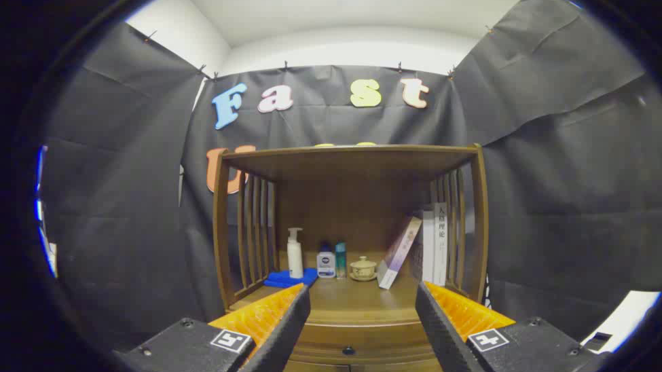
Tell me the distance from the camera to the small lidded ceramic cup at (362, 269). -> It's roughly 24.1 inches from the lens.
At what distance from the camera does the white pump bottle at (294, 254) appear? -> I'd estimate 25.5 inches.
The small lidded ceramic cup at (362, 269) from the white pump bottle at (294, 254), distance? -> About 8.6 inches, straight-line.
